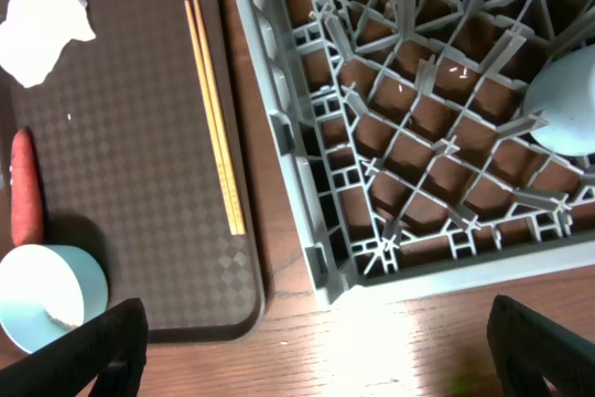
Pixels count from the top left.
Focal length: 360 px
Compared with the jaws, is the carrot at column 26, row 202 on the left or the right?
Left

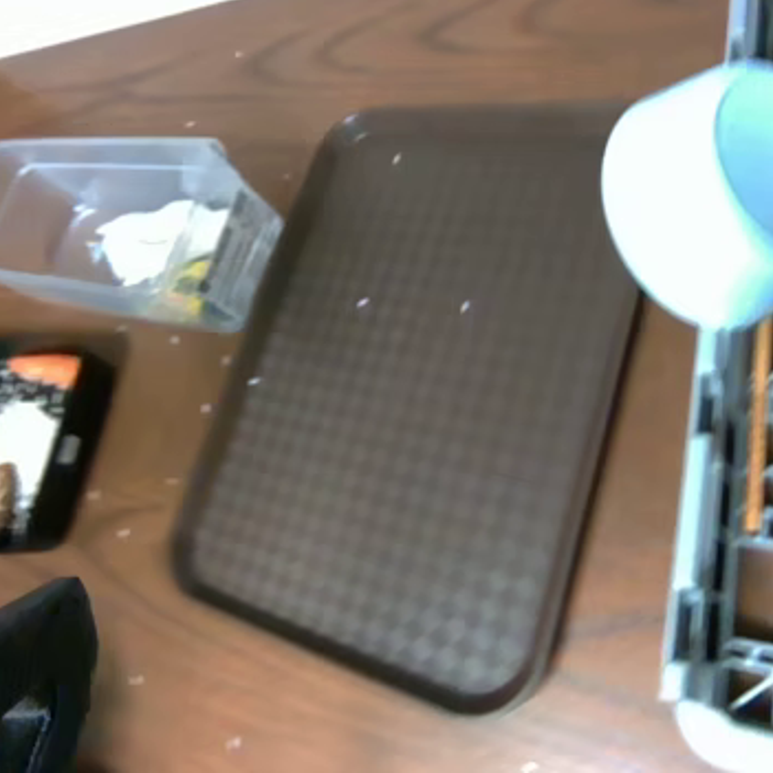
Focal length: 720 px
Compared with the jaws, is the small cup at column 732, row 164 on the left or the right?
Right

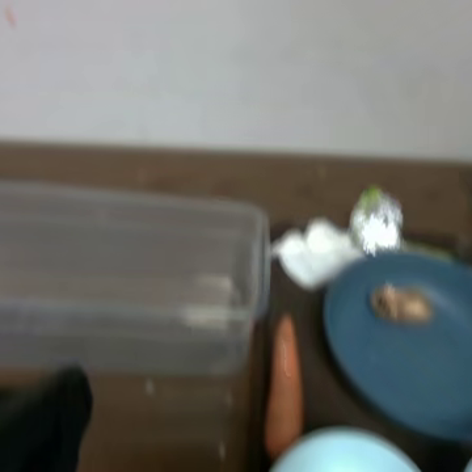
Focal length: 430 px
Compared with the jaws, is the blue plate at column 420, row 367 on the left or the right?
Right

